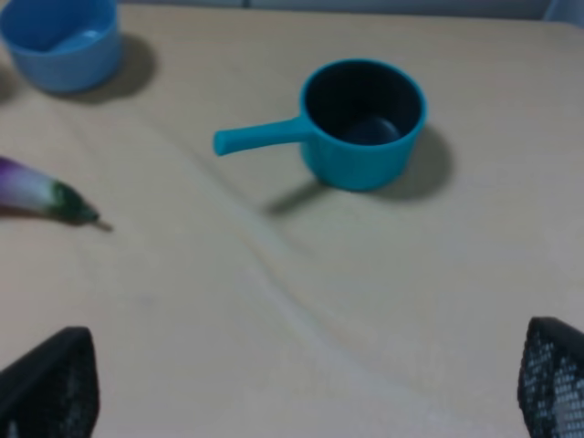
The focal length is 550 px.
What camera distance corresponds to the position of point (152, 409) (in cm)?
39.4

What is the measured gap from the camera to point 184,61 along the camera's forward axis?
1.994ft

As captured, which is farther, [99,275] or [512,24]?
[512,24]

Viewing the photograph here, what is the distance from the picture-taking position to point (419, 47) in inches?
25.43

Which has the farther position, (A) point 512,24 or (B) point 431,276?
(A) point 512,24

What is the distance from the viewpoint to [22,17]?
1.858ft

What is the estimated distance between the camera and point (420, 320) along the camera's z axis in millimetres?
447

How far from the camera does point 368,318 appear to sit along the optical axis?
0.445 m

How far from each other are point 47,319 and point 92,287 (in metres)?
0.039

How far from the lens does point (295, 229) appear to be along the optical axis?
491 millimetres

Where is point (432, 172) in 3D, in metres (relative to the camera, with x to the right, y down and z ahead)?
(0.133, -0.045, 0.538)

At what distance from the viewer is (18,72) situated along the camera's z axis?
1.908ft

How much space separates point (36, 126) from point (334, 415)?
38.7 centimetres

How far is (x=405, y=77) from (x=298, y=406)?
0.998 feet

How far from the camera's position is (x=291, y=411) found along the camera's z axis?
399 millimetres

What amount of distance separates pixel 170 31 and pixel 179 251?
0.964 ft

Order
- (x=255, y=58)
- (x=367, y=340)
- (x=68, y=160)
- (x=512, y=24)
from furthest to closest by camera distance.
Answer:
(x=512, y=24) → (x=255, y=58) → (x=68, y=160) → (x=367, y=340)

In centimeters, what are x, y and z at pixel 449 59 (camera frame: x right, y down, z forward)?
(17.6, -18.2, 63.7)

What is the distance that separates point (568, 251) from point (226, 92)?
36.3cm

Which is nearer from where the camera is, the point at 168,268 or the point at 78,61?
the point at 168,268

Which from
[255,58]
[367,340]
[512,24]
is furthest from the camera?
[512,24]

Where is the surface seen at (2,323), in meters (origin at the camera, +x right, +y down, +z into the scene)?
(-0.221, 0.079, 0.425)

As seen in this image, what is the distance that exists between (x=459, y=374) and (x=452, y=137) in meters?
0.249
